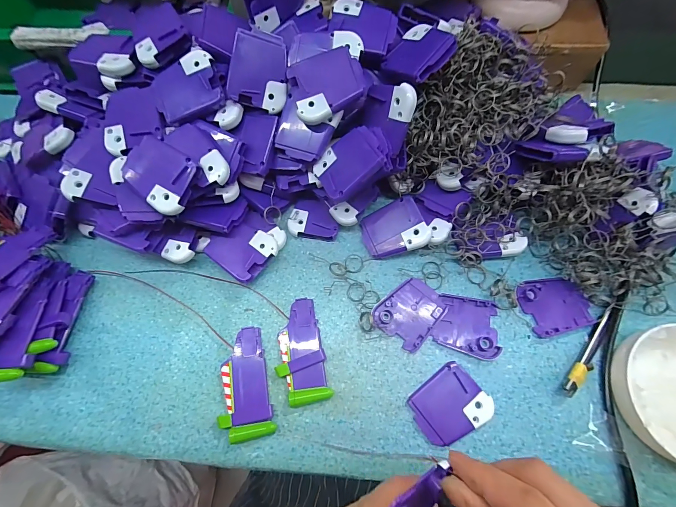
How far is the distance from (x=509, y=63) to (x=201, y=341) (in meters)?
0.377

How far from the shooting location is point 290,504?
0.314 metres

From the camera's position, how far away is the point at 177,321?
30.1 centimetres

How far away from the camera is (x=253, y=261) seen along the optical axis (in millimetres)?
297

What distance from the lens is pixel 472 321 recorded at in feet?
0.959

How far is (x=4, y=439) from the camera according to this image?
268 millimetres

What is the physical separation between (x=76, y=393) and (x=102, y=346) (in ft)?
0.138

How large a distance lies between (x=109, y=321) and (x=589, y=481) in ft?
1.440

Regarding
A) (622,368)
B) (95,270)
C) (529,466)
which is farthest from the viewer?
(95,270)

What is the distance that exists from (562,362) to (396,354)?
0.144 metres

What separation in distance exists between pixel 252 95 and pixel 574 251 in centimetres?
32.7

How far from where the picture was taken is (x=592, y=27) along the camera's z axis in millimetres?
341

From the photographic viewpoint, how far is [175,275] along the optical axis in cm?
31.6

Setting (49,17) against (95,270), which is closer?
(95,270)

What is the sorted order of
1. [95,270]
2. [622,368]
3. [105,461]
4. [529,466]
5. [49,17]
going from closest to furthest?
1. [529,466]
2. [622,368]
3. [95,270]
4. [49,17]
5. [105,461]

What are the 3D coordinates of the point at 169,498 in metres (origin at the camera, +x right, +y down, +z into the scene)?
(-0.315, 0.458, 0.587)

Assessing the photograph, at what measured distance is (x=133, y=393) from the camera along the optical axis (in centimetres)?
27.8

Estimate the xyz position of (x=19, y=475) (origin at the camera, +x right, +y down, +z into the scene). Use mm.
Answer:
(-536, 373, 528)

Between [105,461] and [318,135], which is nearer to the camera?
[318,135]

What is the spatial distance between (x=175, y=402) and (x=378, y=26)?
384mm

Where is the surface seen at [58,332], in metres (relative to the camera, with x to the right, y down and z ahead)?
(-0.247, 0.070, 0.277)

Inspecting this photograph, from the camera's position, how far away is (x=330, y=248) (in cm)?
32.5
